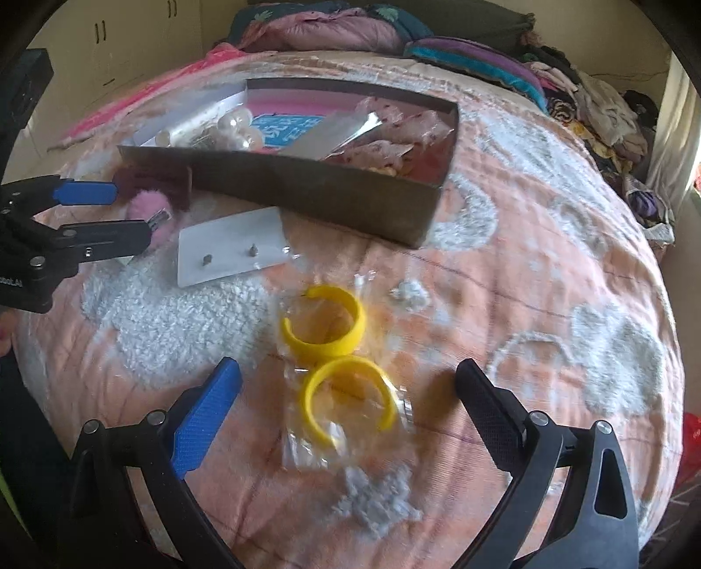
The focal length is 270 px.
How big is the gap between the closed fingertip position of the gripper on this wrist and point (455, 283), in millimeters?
67

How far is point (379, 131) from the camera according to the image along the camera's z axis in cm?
16.6

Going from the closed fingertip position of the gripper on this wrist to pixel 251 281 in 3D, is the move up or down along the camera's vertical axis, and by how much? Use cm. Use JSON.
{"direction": "up", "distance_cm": 3.9}

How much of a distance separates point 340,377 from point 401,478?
4.9cm

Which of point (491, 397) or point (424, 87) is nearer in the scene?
point (491, 397)

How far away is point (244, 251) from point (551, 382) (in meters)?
0.18

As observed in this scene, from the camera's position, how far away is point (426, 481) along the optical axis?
0.268 feet

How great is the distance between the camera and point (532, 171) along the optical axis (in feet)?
0.76

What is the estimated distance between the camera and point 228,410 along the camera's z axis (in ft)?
0.32

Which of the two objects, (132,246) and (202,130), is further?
(202,130)

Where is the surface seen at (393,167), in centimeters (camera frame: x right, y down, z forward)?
(2.6, -7.0, 14.6)

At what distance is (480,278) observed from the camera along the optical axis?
0.449 feet

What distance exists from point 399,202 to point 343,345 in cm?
7.3

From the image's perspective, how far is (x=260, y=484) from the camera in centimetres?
8.0

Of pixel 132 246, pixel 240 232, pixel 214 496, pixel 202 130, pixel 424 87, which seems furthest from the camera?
pixel 424 87

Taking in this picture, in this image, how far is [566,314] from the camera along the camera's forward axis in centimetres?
12.6

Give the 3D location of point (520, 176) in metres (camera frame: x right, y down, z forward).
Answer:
(0.172, -0.110, 0.212)

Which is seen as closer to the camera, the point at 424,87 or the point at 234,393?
the point at 234,393

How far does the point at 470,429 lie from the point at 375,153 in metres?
0.15

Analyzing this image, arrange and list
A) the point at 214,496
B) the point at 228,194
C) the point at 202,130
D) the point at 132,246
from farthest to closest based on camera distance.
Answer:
the point at 202,130 > the point at 228,194 > the point at 132,246 > the point at 214,496

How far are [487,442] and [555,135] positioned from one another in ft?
2.10

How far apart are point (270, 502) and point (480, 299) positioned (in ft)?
0.45

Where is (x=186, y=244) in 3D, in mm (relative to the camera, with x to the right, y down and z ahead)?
(-95, -24, 135)

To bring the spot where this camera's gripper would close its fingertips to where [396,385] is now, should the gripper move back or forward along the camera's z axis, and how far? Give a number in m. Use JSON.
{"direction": "back", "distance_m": 0.023}

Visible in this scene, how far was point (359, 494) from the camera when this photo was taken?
0.260 ft

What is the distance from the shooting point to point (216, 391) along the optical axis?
8.7 centimetres

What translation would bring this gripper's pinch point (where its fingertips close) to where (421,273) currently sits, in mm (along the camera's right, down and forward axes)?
(37, -43, 8)
